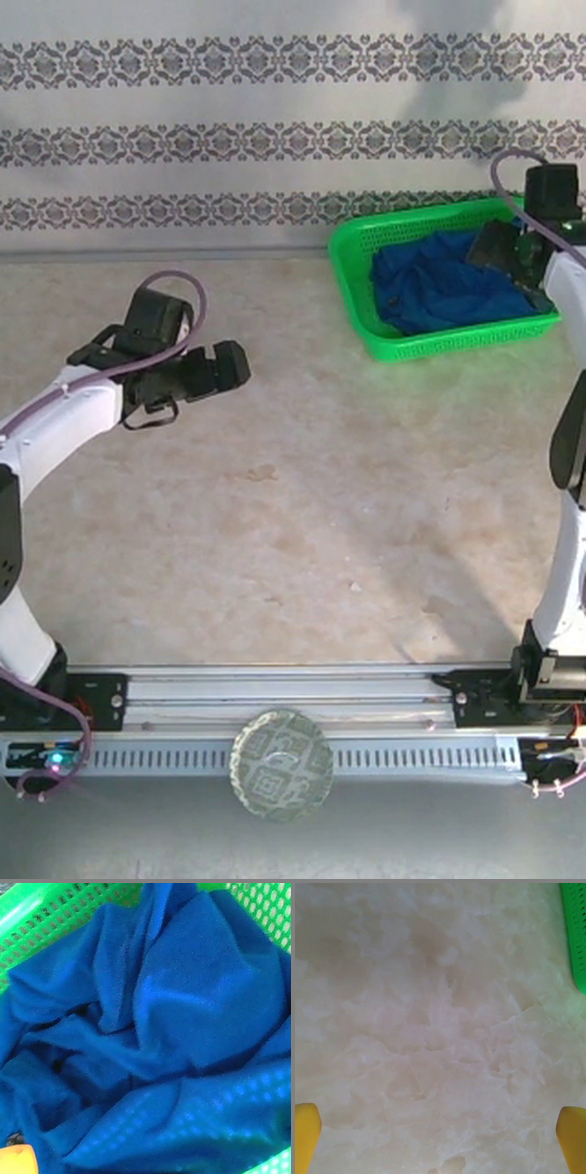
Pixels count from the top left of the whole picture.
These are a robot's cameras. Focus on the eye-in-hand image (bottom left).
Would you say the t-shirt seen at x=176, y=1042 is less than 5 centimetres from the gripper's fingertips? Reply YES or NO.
NO

